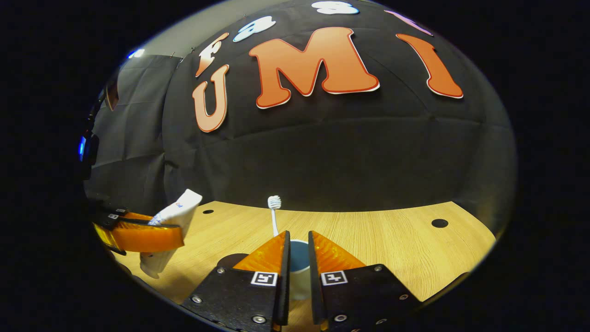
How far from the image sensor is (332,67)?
0.269m

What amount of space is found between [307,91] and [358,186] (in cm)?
30.7

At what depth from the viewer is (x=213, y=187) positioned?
1.982ft

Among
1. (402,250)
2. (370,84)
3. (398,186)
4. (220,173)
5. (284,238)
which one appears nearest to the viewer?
(284,238)

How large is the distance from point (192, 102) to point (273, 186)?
0.582 metres

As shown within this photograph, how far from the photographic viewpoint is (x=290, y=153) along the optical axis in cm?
40.6

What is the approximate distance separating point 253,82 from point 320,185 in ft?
1.325

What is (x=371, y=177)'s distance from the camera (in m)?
0.347

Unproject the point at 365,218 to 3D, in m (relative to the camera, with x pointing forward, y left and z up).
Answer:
(0.350, -0.188, -0.149)

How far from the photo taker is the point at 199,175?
0.602 meters

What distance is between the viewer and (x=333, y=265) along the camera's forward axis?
8.1 cm

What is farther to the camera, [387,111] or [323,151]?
[323,151]

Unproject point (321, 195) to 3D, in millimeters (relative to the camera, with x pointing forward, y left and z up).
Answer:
(421, -72, -84)

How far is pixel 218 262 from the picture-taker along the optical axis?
0.667 feet

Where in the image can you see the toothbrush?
(274, 212)

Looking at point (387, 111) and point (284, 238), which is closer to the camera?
point (284, 238)

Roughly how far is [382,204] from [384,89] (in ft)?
1.130

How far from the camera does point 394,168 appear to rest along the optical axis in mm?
313
